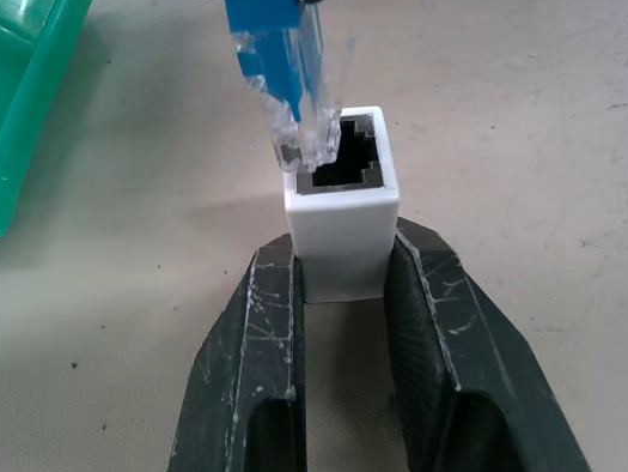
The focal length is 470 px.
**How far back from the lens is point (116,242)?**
Maybe 104 mm.

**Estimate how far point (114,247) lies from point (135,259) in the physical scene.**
It comes to 6 mm.

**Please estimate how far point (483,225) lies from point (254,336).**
Somewhere around 57 mm.

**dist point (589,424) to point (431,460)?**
I'd say 33 mm.

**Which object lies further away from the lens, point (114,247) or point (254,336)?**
point (114,247)

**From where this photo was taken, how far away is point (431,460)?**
I'd estimate 65 mm.

